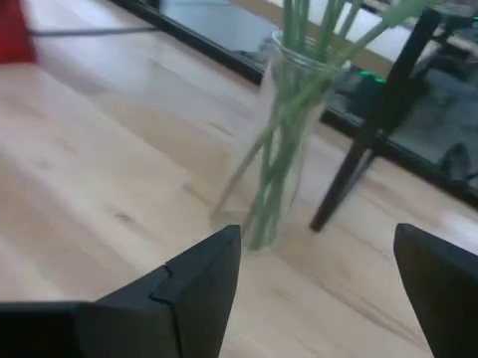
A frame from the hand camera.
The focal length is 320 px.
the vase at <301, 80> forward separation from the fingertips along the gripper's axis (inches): 3.0
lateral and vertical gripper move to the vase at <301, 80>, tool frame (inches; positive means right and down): [-0.2, -1.8]
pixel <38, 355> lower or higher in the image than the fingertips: lower
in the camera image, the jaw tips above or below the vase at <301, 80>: below
